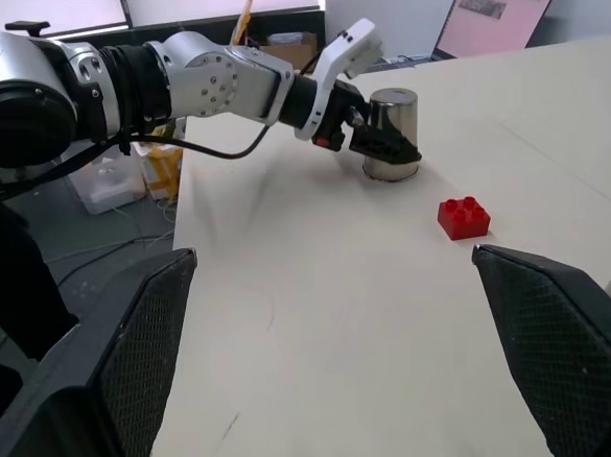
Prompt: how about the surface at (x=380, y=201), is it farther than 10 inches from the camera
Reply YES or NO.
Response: YES.

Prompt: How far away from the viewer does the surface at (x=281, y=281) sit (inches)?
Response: 12.7 inches.

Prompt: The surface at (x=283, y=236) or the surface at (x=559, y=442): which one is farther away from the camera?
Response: The surface at (x=283, y=236).

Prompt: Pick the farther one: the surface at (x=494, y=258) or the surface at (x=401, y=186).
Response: The surface at (x=401, y=186).

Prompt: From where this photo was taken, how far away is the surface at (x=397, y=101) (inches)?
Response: 16.0 inches.

